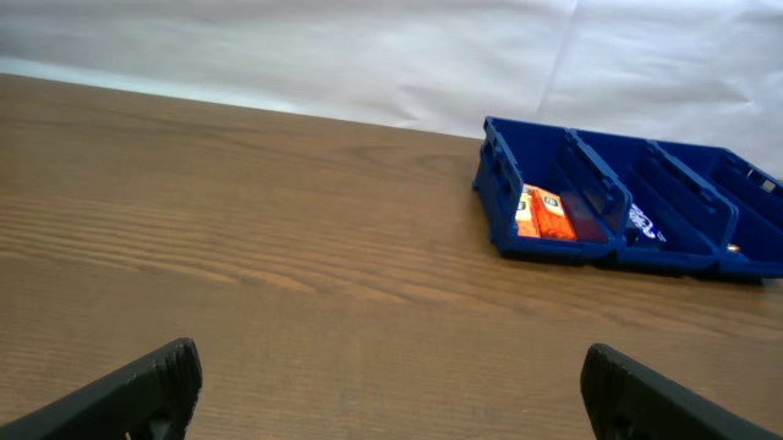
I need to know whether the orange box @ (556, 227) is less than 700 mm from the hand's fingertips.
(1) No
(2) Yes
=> (2)
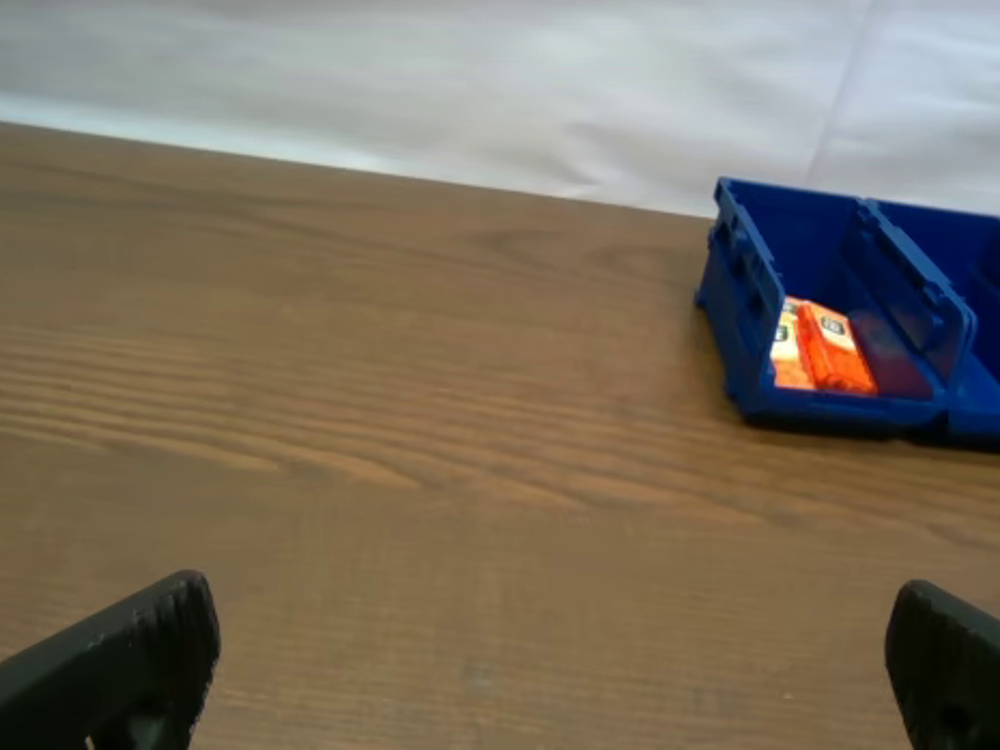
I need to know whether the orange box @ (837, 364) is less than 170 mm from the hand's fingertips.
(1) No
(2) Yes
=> (1)
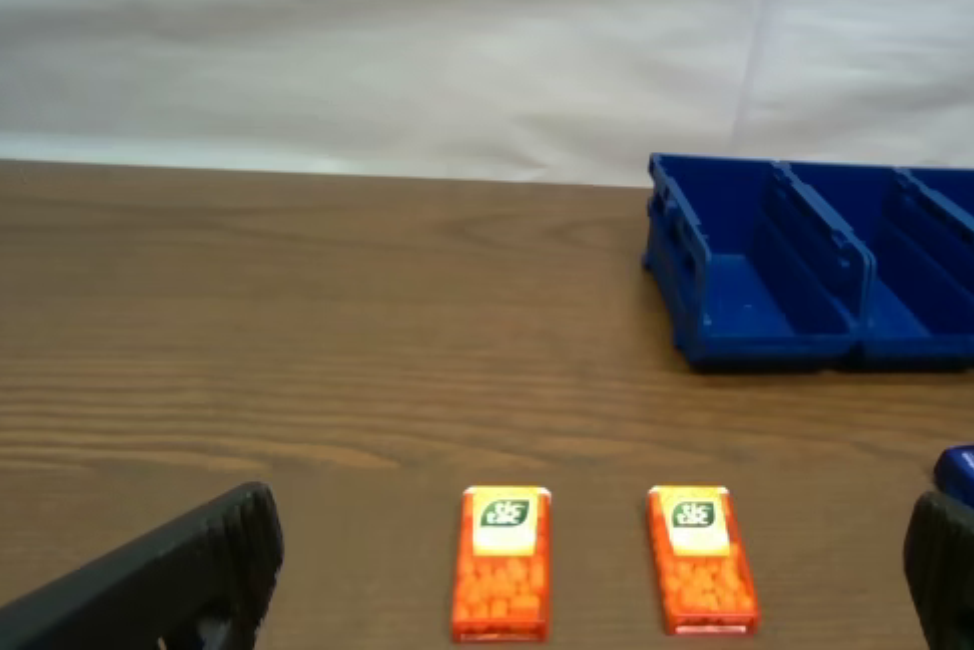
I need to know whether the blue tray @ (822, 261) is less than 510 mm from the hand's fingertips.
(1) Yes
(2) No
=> (1)
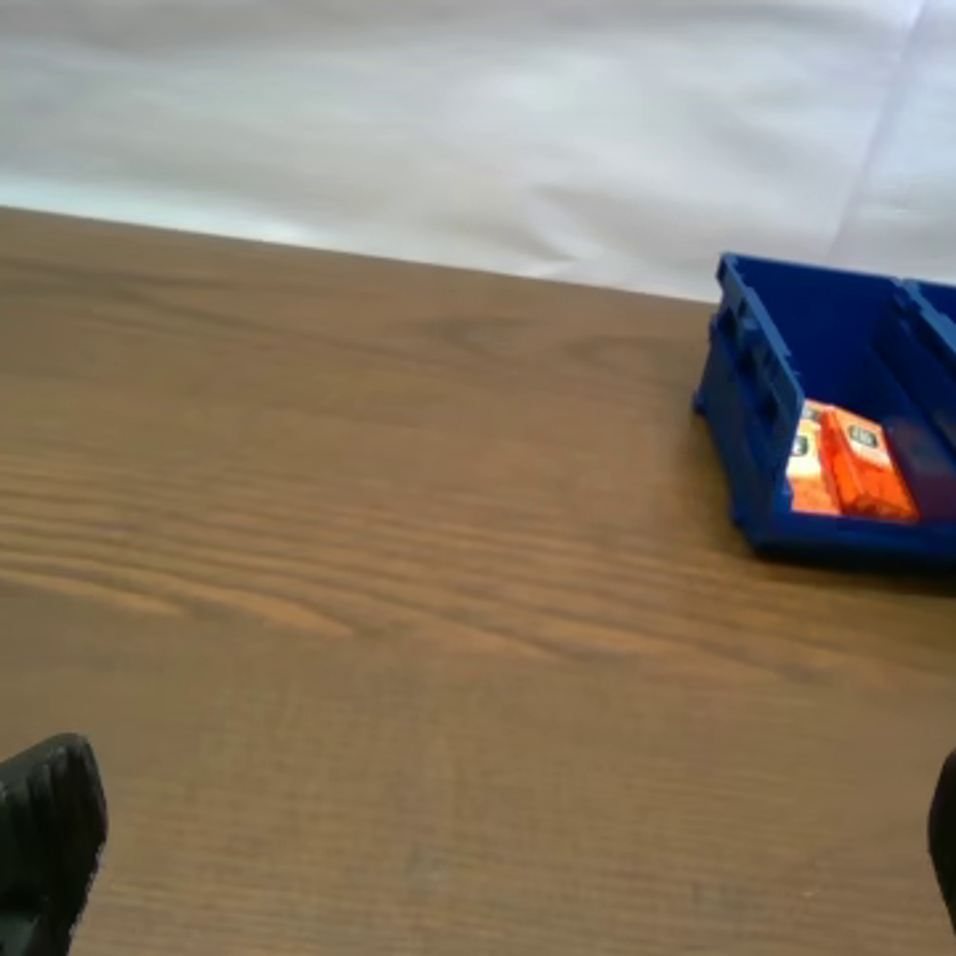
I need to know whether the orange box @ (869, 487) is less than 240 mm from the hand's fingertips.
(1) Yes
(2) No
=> (2)
